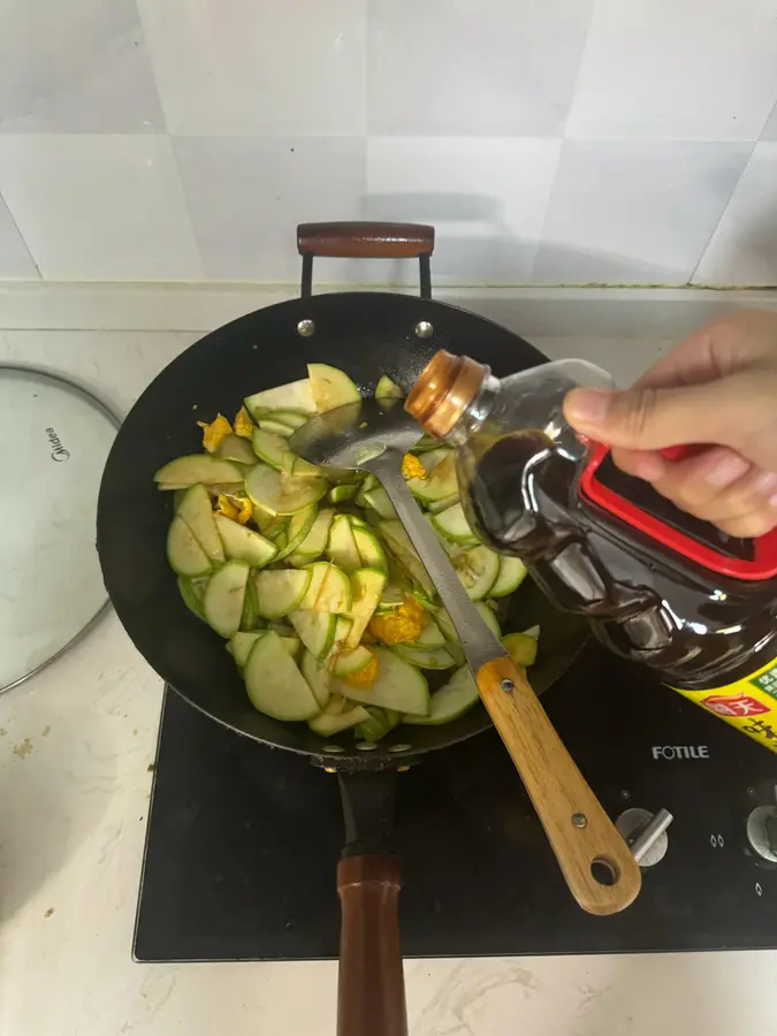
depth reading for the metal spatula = 58.9 cm
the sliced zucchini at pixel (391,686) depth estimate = 71.0 cm
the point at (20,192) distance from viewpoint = 75.4 cm
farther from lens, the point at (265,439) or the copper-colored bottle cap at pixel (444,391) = the point at (265,439)
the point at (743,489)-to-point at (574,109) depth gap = 13.1 cm
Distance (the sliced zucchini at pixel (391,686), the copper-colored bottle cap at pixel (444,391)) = 25.4 cm
